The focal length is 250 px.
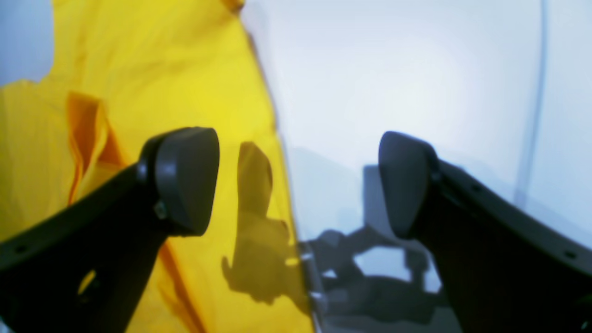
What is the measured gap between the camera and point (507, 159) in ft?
0.396

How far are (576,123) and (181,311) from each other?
0.896ft

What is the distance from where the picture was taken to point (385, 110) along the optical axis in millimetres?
140

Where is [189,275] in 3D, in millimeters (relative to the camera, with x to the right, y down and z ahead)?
(-85, 86, 199)

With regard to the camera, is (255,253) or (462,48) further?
(255,253)

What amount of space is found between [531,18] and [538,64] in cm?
2.1

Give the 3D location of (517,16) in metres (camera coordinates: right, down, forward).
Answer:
(0.101, -0.069, 0.114)

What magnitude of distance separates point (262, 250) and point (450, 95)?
147 mm

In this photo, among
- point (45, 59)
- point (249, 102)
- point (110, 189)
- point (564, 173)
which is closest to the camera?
point (110, 189)

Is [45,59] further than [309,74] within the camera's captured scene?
Yes

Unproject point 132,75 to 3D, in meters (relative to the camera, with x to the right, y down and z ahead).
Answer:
(-0.137, -0.076, 0.208)

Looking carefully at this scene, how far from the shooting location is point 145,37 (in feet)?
0.652

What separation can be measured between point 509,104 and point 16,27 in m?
0.473

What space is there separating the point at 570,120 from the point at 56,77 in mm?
401

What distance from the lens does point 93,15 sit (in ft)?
0.739

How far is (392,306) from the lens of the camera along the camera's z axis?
0.148 meters

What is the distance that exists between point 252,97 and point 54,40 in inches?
9.76

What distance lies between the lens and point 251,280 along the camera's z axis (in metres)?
0.182

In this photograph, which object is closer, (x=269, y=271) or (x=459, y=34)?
(x=459, y=34)

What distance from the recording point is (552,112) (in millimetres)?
113

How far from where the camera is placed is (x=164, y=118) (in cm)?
20.0

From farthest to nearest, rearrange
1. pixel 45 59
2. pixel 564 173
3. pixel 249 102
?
pixel 45 59 > pixel 249 102 > pixel 564 173

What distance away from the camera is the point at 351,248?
0.506 ft
